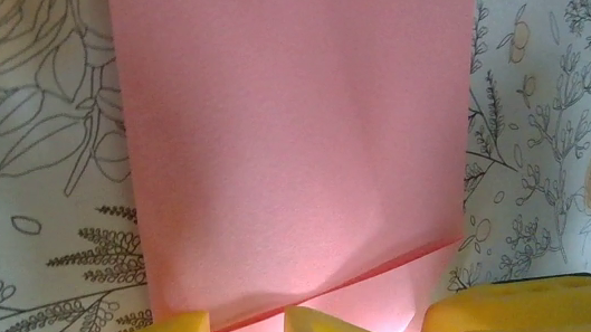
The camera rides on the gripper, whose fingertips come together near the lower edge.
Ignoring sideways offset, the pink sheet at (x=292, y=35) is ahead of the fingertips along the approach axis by 0.029 meters.
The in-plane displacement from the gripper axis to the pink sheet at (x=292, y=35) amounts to 0.010 meters right and 0.057 meters up.
